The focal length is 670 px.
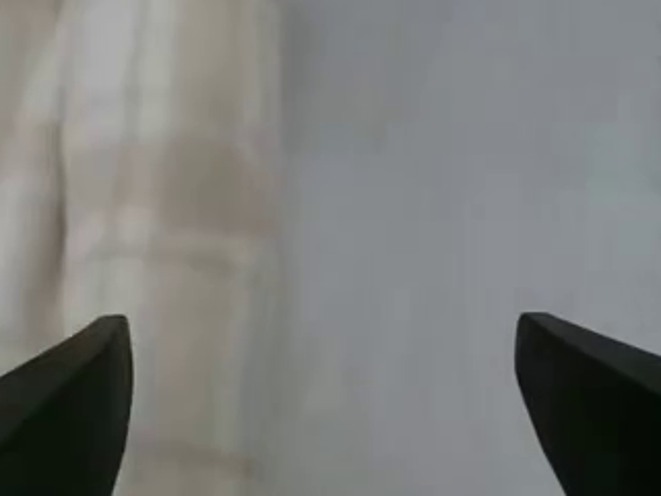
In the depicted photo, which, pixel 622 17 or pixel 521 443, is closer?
pixel 521 443

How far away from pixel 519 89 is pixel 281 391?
0.145 meters

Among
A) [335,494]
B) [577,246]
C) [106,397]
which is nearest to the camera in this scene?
[106,397]

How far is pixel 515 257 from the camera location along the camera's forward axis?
23.3 centimetres

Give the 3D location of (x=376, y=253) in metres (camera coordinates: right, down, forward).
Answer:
(0.015, 0.002, 0.224)

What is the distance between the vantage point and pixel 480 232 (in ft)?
0.768

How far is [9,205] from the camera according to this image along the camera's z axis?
194 millimetres

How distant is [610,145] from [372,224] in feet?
0.323

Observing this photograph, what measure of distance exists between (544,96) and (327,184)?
0.094 metres

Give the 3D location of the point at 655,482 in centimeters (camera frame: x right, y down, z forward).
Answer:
(3.6, 2.6, 7.8)

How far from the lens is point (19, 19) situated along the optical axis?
220 mm

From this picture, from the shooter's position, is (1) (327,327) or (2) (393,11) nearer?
(1) (327,327)

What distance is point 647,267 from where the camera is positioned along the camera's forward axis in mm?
243

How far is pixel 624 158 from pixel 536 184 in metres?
0.039

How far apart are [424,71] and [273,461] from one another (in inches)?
5.88

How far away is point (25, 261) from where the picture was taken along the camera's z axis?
0.625ft

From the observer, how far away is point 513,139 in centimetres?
25.0

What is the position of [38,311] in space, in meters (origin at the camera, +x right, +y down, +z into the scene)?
(-0.085, 0.018, 0.187)

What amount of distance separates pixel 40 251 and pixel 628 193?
203mm

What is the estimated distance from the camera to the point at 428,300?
0.727ft

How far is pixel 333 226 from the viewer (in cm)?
22.4

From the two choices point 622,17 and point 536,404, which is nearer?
point 536,404

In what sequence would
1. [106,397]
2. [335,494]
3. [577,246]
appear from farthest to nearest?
1. [577,246]
2. [335,494]
3. [106,397]
